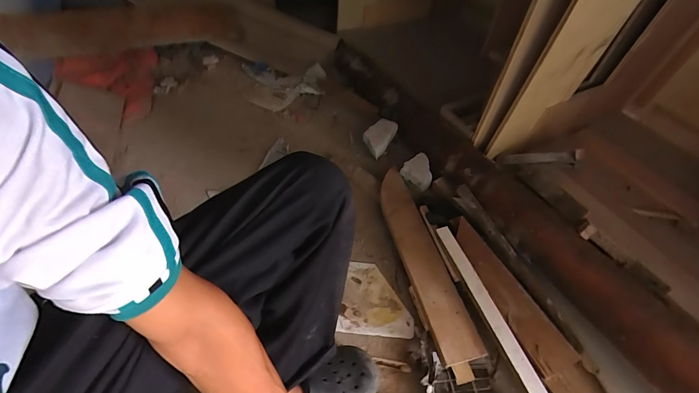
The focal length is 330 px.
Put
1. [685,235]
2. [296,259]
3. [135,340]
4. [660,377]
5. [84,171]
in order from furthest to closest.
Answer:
1. [685,235]
2. [660,377]
3. [296,259]
4. [135,340]
5. [84,171]

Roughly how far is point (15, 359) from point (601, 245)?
3.289ft

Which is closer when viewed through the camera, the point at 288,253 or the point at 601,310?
the point at 288,253

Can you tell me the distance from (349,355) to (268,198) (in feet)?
1.364

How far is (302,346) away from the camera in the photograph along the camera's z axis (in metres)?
0.513

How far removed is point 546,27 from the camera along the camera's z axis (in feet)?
2.588

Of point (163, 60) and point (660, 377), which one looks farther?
point (163, 60)

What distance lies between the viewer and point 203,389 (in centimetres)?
33.7

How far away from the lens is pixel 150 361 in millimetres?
339

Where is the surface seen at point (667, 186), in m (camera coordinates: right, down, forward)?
(1.318, -0.040, 1.346)

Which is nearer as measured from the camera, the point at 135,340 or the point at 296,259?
the point at 135,340

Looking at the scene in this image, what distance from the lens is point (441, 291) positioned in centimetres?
76.2

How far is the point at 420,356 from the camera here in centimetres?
68.9

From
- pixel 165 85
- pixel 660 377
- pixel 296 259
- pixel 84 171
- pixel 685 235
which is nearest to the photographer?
pixel 84 171

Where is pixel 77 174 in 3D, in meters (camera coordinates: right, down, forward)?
(-0.186, -0.015, 0.223)

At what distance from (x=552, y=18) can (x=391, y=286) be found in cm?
74.8

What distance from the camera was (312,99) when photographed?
123.9 cm

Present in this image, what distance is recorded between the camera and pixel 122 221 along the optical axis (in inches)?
9.30

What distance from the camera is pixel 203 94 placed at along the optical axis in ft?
3.915

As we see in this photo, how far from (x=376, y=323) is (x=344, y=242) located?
1.207 ft

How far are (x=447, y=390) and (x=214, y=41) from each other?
1350 mm

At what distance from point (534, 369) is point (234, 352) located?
621 millimetres

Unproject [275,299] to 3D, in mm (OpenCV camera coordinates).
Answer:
(-100, 139, 437)
